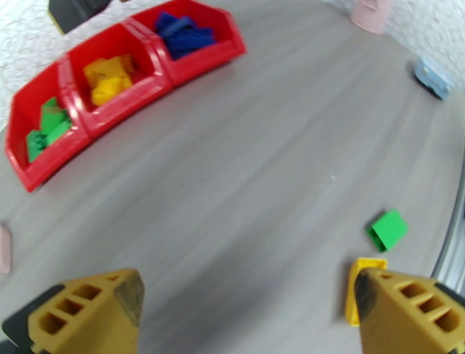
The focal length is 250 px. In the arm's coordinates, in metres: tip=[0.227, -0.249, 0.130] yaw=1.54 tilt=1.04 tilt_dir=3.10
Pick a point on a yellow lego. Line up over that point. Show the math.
Yellow lego: at (362, 263)
Going straight down, the gripper lands at: (242, 299)
Gap right in the picture ≈ 0.106 m
Gap up in the picture ≈ 0.021 m
Picture right, in the arm's axes = (cos(yaw), sin(yaw)) = (cos(1.54), sin(1.54)) = (0.031, 1.000)
Picture up, in the arm's axes = (-sin(yaw), cos(yaw)) = (-1.000, 0.031)
Move = gap right × picture right + gap up × picture up = 0.106 × (0.031, 1.000) + 0.021 × (-1.000, 0.031) = (-0.018, 0.107) m
New position = tip + move = (0.227, -0.249) + (-0.018, 0.107) = (0.209, -0.142) m
Distance to move = √((-0.018)² + 0.107²) = 0.109 m
Lined up before moving (within 0.02 m)? 0.109 ≥ 0.02, so no
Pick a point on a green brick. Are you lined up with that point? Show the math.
Green brick: at (386, 231)
Going straight down, the gripper lands at: (242, 299)
Gap right in the picture ≈ 0.144 m
Gap up in the picture ≈ 0.050 m
Picture right, in the arm's axes = (cos(yaw), sin(yaw)) = (cos(1.54), sin(1.54)) = (0.031, 1.000)
Picture up, in the arm's axes = (-sin(yaw), cos(yaw)) = (-1.000, 0.031)
Move = gap right × picture right + gap up × picture up = 0.144 × (0.031, 1.000) + 0.050 × (-1.000, 0.031) = (-0.046, 0.146) m
New position = tip + move = (0.227, -0.249) + (-0.046, 0.146) = (0.181, -0.103) m
Distance to move = √((-0.046)² + 0.146²) = 0.153 m
Lined up (within 0.02 m)? 0.153 ≥ 0.02, so no
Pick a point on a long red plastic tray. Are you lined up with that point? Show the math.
Long red plastic tray: at (158, 74)
Going straight down, the gripper lands at: (242, 299)
Gap right in the picture ≈ -0.103 m
Gap up in the picture ≈ 0.235 m
Picture right, in the arm's axes = (cos(yaw), sin(yaw)) = (cos(1.54), sin(1.54)) = (0.031, 1.000)
Picture up, in the arm's axes = (-sin(yaw), cos(yaw)) = (-1.000, 0.031)
Move = gap right × picture right + gap up × picture up = -0.103 × (0.031, 1.000) + 0.235 × (-1.000, 0.031) = (-0.238, -0.096) m
New position = tip + move = (0.227, -0.249) + (-0.238, -0.096) = (-0.011, -0.345) m
Distance to move = √((-0.238)² + (-0.096)²) = 0.257 m
Lined up (within 0.02 m)? 0.257 ≥ 0.02, so no
